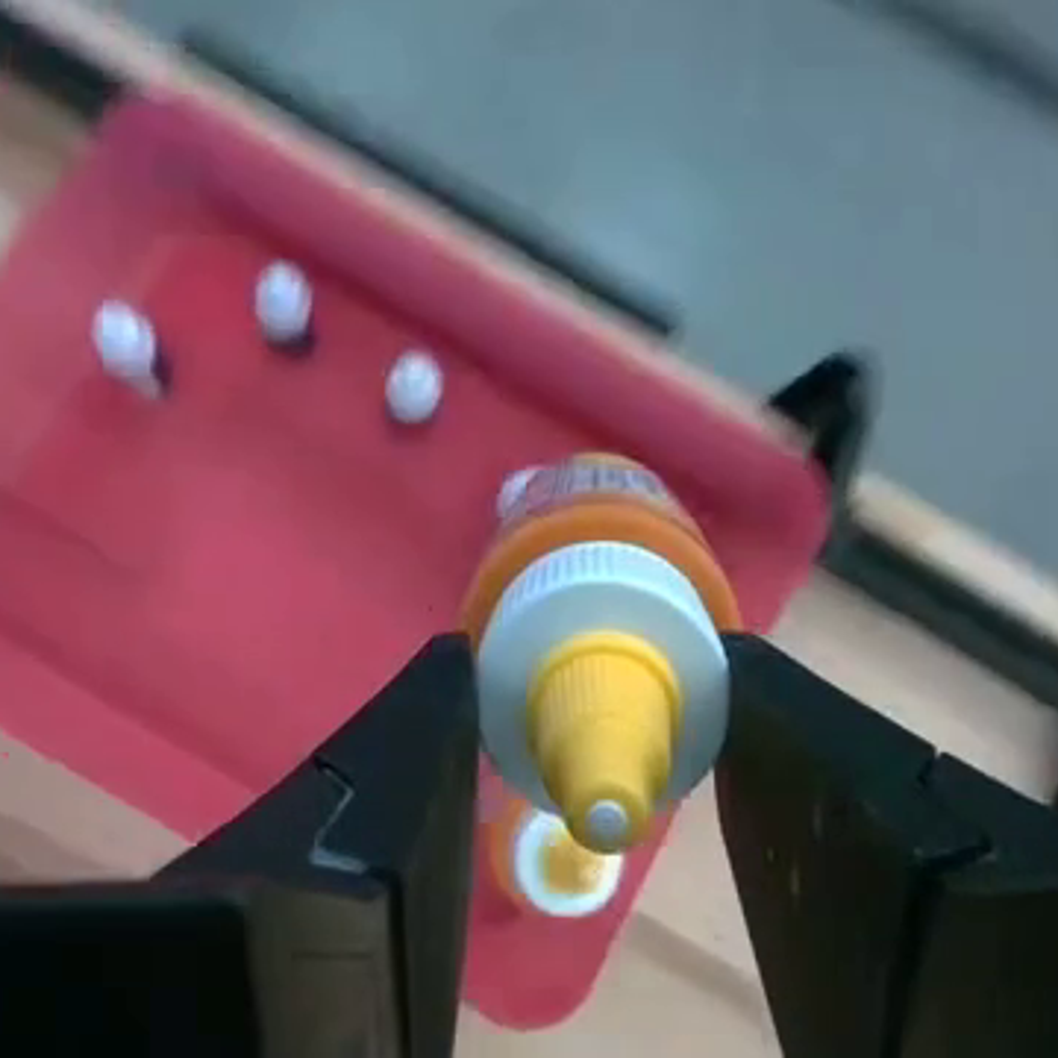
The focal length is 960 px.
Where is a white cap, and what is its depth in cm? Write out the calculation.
Pixel: (280, 298)
Edge pixels: (283, 263), (283, 342)
Size in the image = 342 - 263 = 79 px
True size ≈ 2.7 cm
Distance = focal length · true size / size in the image = 960 · 2.7 / 79 = 32.8 cm
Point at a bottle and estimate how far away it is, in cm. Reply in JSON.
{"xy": [601, 612], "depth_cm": 9.9}
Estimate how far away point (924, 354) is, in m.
1.345
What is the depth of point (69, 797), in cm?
31.5
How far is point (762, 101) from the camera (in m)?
1.390
